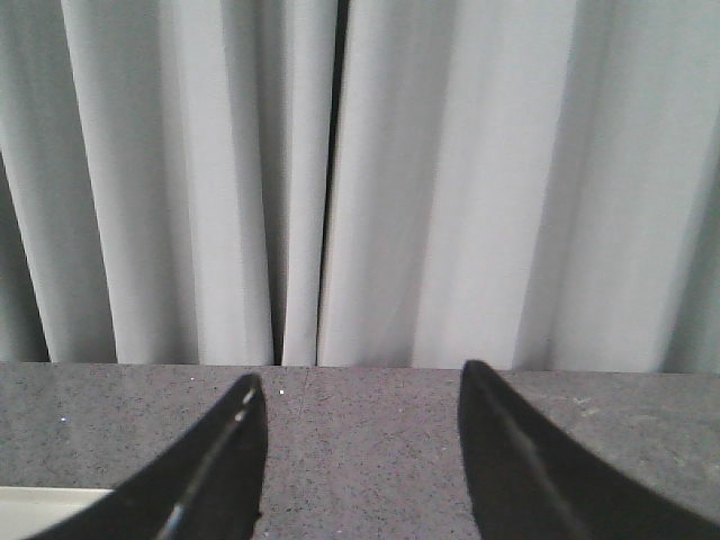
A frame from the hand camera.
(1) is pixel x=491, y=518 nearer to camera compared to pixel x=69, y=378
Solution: yep
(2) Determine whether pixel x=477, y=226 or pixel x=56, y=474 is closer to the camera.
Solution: pixel x=56, y=474
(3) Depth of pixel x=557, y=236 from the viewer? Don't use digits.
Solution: sixty-two centimetres
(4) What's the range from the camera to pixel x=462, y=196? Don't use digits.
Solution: sixty-one centimetres
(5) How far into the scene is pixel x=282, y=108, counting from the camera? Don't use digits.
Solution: fifty-seven centimetres
